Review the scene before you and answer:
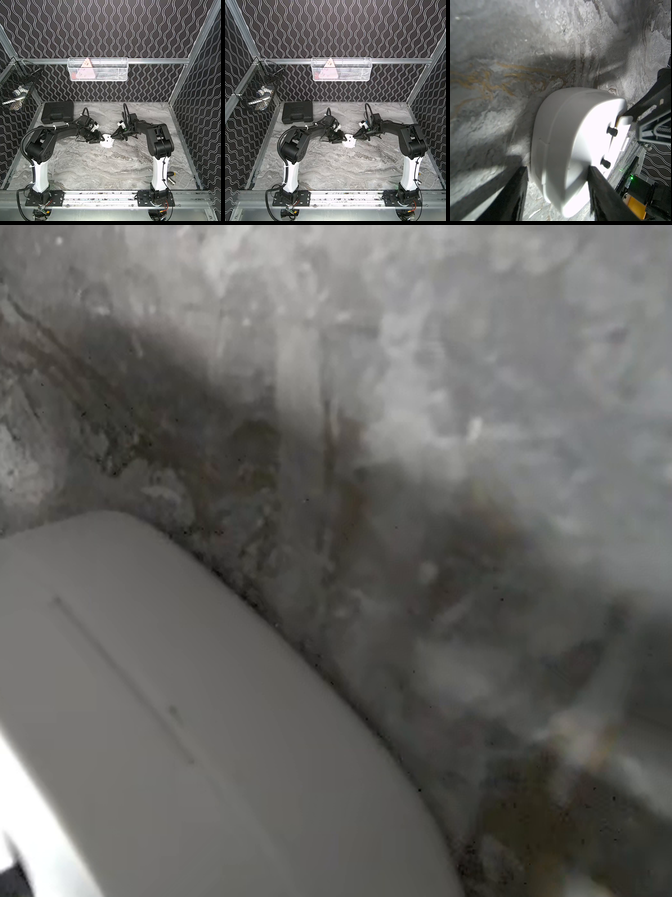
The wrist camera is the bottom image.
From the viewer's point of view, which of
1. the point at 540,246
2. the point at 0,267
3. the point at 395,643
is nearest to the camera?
the point at 540,246

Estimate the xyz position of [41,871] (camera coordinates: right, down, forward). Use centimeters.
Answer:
(-3.5, 3.5, 9.8)

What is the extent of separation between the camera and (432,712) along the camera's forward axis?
10.1 centimetres

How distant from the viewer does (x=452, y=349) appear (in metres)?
0.085

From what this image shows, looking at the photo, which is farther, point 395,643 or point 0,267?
point 0,267

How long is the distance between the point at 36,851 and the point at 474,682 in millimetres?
53

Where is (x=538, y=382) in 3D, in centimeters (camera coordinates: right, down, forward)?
(1.5, -1.4, 8.1)

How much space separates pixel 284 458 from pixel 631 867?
2.04 inches

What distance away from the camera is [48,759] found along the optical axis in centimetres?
9.3

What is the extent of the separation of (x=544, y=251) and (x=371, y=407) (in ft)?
0.074

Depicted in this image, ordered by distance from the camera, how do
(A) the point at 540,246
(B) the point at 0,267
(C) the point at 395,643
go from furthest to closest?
1. (B) the point at 0,267
2. (C) the point at 395,643
3. (A) the point at 540,246

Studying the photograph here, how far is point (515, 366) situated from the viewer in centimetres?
8.2

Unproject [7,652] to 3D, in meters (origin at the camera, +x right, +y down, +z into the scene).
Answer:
(-0.041, 0.011, 0.103)

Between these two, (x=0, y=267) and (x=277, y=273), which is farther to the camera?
(x=0, y=267)

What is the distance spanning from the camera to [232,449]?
11.2 centimetres

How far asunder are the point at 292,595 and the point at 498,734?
0.096 feet

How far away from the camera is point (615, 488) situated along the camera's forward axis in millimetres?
79

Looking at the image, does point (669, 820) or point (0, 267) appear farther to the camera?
point (0, 267)

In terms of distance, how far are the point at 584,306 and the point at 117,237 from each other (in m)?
0.065

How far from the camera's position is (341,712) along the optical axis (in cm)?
10.7

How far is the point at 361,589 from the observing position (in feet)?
0.338

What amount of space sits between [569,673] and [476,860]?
0.090ft

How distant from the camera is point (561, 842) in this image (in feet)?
0.310
